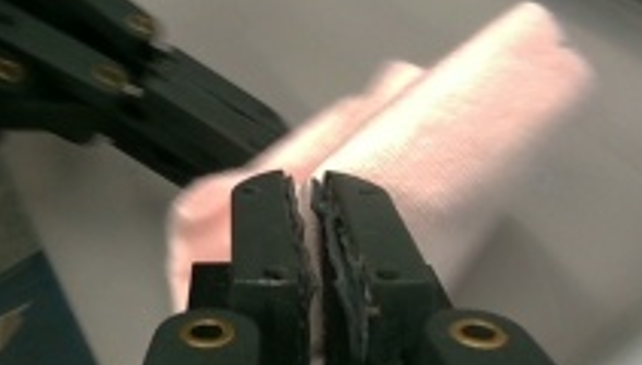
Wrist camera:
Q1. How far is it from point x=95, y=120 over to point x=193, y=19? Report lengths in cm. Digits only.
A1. 9.9

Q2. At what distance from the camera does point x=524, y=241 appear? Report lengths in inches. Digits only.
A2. 6.3

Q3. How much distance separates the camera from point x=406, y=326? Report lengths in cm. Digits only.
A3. 7.1

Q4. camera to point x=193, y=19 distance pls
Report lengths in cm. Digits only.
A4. 23.2

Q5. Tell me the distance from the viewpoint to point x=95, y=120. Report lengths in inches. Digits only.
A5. 5.6

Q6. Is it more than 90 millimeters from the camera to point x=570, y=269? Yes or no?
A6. Yes

